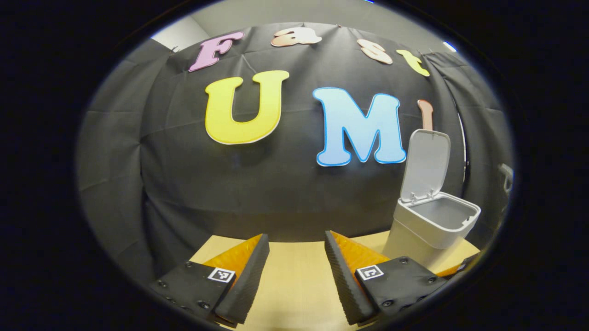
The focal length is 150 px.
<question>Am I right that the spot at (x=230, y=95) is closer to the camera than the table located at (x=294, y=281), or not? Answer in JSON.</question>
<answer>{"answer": false}</answer>
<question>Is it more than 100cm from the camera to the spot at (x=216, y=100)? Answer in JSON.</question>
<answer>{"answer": false}</answer>
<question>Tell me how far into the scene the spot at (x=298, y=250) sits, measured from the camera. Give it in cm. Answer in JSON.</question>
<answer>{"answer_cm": 50.2}</answer>
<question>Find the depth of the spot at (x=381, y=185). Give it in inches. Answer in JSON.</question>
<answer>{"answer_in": 20.2}</answer>
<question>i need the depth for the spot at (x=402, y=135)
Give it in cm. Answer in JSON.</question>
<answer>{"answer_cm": 49.1}</answer>
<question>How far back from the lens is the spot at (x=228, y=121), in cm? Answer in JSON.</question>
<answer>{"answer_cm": 47.4}</answer>
